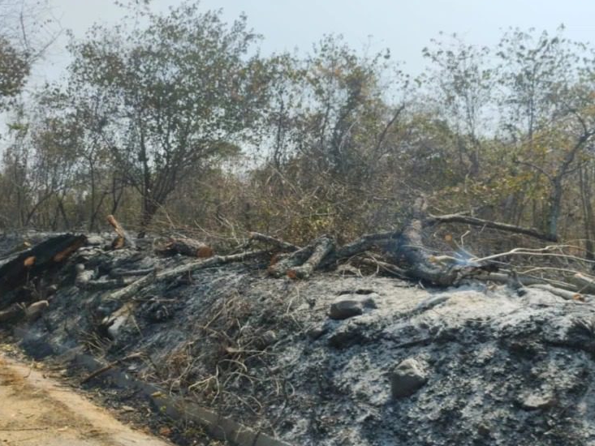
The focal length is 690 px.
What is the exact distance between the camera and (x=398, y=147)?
47.8 ft

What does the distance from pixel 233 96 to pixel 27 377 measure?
39.1 feet

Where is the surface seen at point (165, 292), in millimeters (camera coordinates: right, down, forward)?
(-1474, 773, 7650)

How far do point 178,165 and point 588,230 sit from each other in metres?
10.1

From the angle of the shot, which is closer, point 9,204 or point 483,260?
point 483,260

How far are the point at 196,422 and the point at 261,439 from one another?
2.47 feet

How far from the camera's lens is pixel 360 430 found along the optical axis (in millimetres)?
4110

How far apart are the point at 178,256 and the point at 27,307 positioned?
246 cm

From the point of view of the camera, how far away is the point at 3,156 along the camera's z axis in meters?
22.4

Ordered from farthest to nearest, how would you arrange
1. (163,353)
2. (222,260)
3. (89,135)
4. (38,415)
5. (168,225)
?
(89,135) > (168,225) > (222,260) > (163,353) > (38,415)

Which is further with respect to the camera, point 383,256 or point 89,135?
point 89,135

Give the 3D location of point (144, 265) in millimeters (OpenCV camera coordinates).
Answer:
(-2019, 564, 9085)

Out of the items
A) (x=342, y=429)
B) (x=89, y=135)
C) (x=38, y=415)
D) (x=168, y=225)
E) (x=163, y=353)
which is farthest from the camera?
(x=89, y=135)

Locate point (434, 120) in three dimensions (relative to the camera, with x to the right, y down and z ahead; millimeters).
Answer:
(3521, -2636, 17596)

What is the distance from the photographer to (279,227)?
26.6 feet

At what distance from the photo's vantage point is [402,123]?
16193 millimetres

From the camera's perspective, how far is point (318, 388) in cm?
469

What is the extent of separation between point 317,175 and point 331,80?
8873 mm

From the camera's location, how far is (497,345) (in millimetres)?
4212

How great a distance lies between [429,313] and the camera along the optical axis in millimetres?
4920

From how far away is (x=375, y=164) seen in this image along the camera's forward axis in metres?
11.0

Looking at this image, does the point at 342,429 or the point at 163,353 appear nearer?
the point at 342,429

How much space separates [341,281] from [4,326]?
5534 mm
